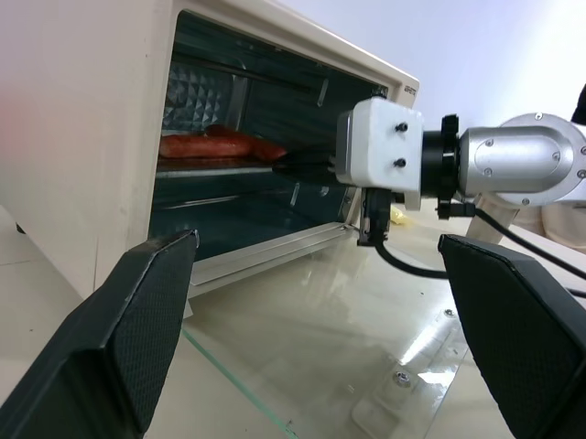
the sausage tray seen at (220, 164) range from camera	0.312 metres
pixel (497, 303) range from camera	0.075 metres
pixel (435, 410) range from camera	0.235 metres
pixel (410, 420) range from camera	0.223 metres
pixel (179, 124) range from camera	0.421 metres
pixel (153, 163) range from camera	0.175 metres
